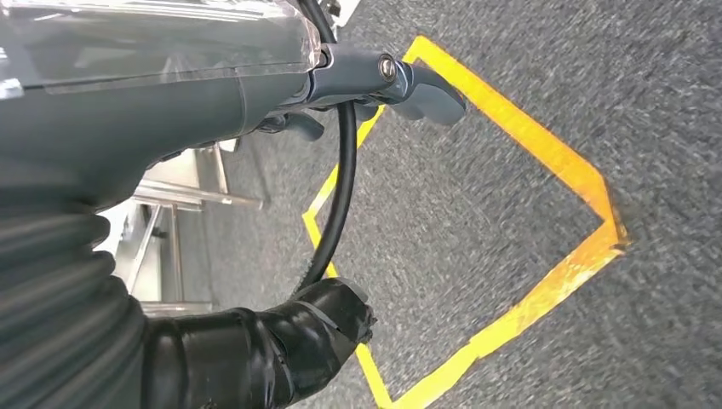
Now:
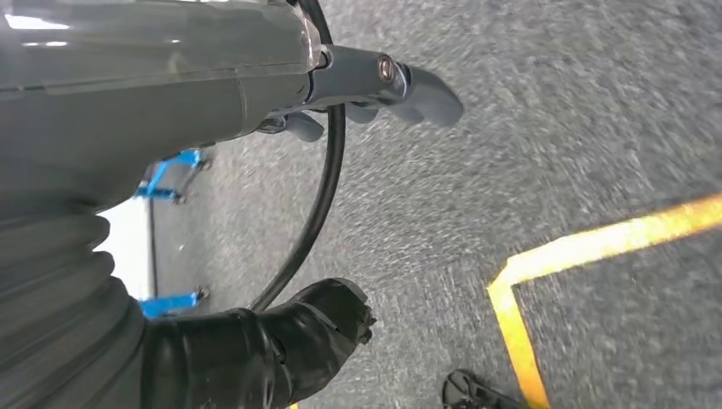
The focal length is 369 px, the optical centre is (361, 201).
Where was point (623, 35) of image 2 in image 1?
out of view
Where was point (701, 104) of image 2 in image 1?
out of view
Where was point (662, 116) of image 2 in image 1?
out of view
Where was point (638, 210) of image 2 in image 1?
out of view
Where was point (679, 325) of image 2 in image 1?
out of view
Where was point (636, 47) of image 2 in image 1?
out of view
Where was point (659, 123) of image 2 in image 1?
out of view
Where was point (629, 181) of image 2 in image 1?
out of view
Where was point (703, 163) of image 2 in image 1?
out of view
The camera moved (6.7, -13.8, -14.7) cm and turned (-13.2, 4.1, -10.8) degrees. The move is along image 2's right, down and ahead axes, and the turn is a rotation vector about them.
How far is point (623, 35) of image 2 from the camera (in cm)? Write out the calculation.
In image 1: out of view, so can't triangulate
Estimated depth ≈ 18.8 cm
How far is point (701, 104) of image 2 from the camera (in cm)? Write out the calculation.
In image 1: out of view, so can't triangulate
Estimated depth ≈ 16.5 cm
